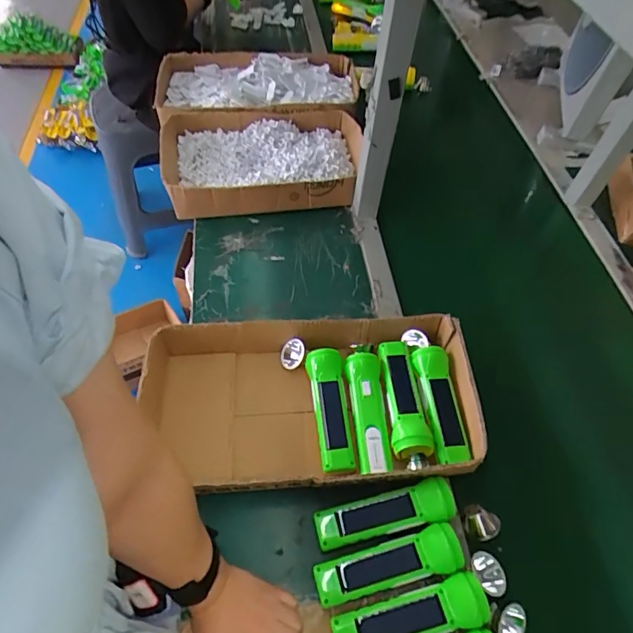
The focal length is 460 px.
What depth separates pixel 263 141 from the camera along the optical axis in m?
0.904

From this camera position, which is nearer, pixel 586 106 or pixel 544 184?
pixel 586 106

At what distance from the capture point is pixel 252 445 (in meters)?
0.617

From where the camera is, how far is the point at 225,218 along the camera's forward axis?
83.2 centimetres

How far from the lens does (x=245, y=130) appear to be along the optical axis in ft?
3.028

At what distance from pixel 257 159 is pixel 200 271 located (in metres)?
0.275

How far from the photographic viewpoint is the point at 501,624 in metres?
0.496

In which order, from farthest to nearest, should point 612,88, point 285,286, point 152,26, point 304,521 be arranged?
point 152,26
point 612,88
point 285,286
point 304,521

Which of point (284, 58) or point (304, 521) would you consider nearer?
point (304, 521)

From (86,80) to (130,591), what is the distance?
2.282 m

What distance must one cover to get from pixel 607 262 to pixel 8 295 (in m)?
0.993

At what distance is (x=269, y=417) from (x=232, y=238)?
13.36 inches

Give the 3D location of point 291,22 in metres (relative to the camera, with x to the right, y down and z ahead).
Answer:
(-0.068, -0.818, 1.270)

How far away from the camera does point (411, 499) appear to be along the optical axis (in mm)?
536

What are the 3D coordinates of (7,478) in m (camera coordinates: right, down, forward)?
(-0.123, 0.065, 0.183)

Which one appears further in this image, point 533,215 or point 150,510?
point 533,215

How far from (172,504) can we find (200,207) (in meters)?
0.554

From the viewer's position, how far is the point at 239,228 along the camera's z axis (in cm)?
83.0

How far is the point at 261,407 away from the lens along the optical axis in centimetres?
63.6

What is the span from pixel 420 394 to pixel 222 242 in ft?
1.409

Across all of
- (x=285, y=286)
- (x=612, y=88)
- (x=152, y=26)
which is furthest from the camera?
(x=152, y=26)

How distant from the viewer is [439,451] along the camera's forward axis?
22.60 inches

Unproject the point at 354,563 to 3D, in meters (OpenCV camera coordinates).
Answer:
(0.042, 0.271, 0.501)
